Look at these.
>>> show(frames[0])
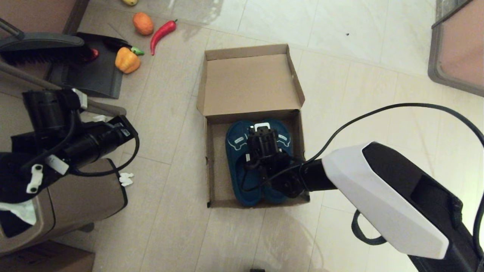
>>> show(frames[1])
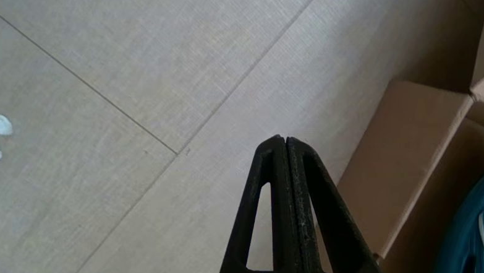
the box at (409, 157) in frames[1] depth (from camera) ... 314 mm.
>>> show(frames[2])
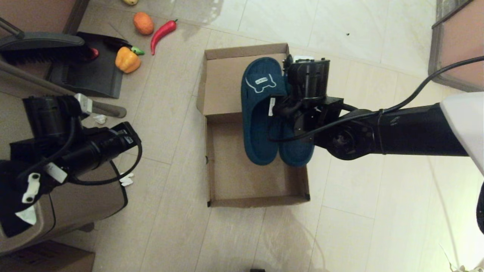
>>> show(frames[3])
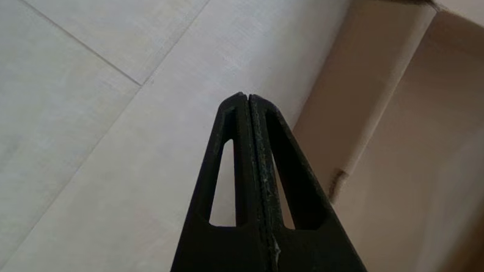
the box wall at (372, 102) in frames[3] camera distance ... 314 mm.
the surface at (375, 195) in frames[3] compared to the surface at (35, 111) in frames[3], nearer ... The surface at (35, 111) in frames[3].
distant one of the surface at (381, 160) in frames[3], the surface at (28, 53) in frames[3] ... The surface at (381, 160) in frames[3].
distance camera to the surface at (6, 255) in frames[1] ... 423 mm.
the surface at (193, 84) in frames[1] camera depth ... 380 mm.
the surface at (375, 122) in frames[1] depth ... 389 mm.
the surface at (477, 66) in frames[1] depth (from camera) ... 274 mm.
